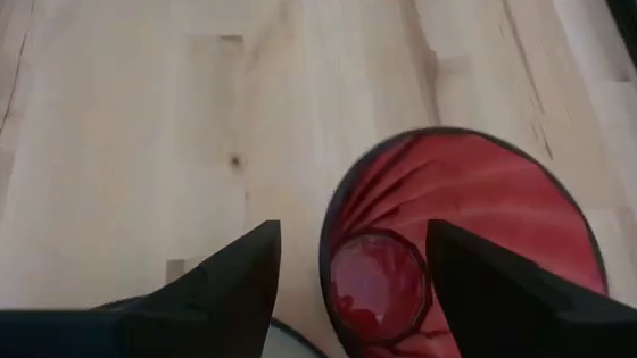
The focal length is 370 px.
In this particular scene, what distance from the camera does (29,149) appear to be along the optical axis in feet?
0.692

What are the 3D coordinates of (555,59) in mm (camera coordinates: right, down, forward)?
(183, -92, 280)

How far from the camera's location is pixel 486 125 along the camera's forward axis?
0.830 ft

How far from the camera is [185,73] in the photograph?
0.238 meters

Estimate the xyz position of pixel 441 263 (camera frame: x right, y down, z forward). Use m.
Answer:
(0.032, 0.022, 0.095)

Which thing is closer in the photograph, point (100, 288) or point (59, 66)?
point (100, 288)

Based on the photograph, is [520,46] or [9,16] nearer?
[9,16]

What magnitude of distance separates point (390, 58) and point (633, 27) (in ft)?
0.695

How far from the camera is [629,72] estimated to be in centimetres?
28.6

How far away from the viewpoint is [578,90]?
274mm

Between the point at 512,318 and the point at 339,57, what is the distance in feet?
0.721

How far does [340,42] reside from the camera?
26.1 cm

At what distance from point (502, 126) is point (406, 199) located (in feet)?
0.557

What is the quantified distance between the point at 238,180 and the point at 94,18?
15.3 centimetres

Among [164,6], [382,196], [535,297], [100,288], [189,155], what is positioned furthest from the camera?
[164,6]

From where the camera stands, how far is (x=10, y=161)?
208mm

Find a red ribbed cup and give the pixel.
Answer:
[478,194]

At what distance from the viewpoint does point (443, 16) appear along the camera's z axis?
28.1cm
